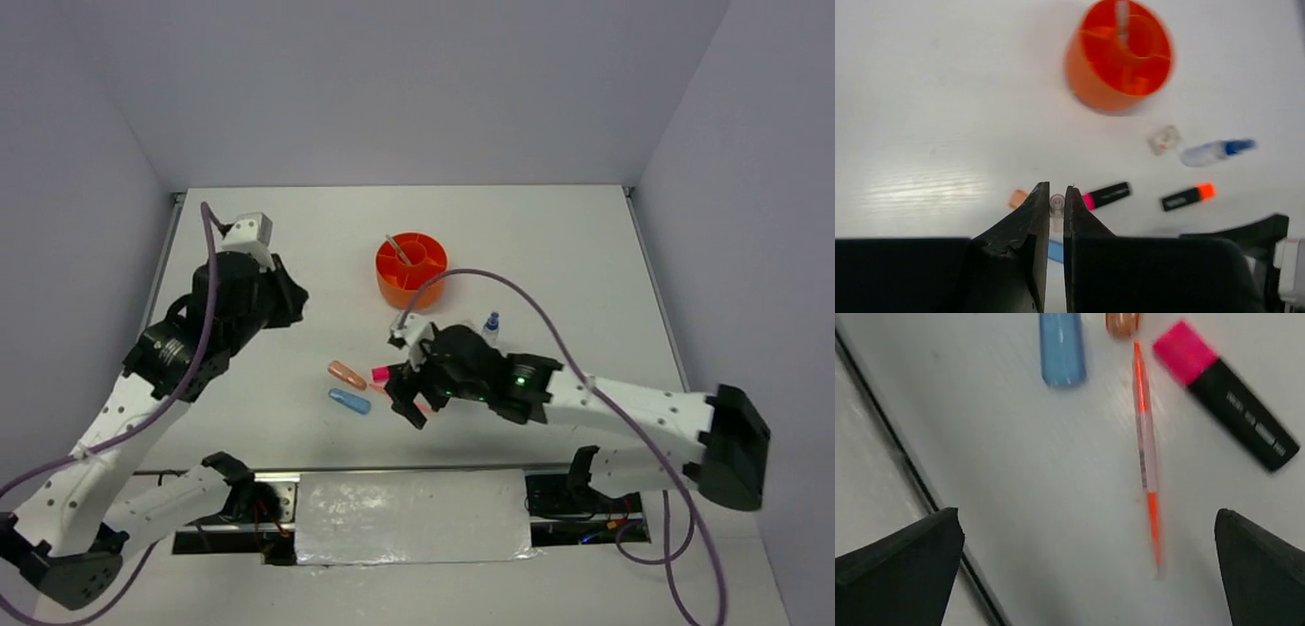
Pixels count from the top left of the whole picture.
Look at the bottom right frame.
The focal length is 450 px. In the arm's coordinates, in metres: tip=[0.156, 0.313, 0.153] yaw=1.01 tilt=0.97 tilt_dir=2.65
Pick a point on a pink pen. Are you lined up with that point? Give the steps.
Pink pen: at (1146, 454)
Spot straight below the gripper: (1117, 512)
Offset right in the image ≈ 0.018 m
Offset up in the image ≈ 0.035 m
Image right, in the arm's axes = (cos(yaw), sin(yaw)) = (cos(1.01), sin(1.01)) = (0.532, 0.847)
Image up, in the arm's axes = (-sin(yaw), cos(yaw)) = (-0.847, 0.532)
Move = offset right · image right + offset up · image up = 0.018 · (0.532, 0.847) + 0.035 · (-0.847, 0.532) = (-0.020, 0.034) m
Goal = tip + move = (0.156, 0.313) + (-0.020, 0.034) = (0.136, 0.347) m
Length of the move = √((-0.020)² + 0.034²) = 0.039 m
Lined up (within 0.02 m)? 0.039 ≥ 0.02, so no
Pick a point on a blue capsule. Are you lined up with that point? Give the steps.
Blue capsule: at (1062, 319)
Spot straight below the gripper: (1117, 512)
Offset right in the image ≈ -0.032 m
Offset up in the image ≈ 0.117 m
Image right, in the arm's axes = (cos(yaw), sin(yaw)) = (cos(1.01), sin(1.01)) = (0.532, 0.847)
Image up, in the arm's axes = (-sin(yaw), cos(yaw)) = (-0.847, 0.532)
Move = offset right · image right + offset up · image up = -0.032 · (0.532, 0.847) + 0.117 · (-0.847, 0.532) = (-0.116, 0.035) m
Goal = tip + move = (0.156, 0.313) + (-0.116, 0.035) = (0.040, 0.348) m
Length of the move = √((-0.116)² + 0.035²) = 0.121 m
Lined up (within 0.02 m)? 0.121 ≥ 0.02, so no
